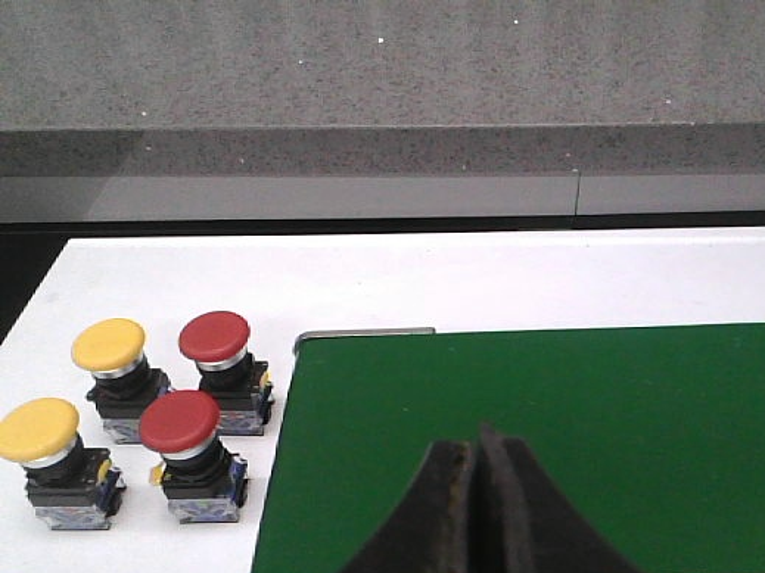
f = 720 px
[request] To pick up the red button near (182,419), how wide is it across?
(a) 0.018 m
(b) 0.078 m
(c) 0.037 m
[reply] c
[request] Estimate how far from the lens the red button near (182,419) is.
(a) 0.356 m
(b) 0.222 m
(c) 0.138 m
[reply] a
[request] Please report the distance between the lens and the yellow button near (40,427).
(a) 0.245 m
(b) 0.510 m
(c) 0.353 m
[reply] c
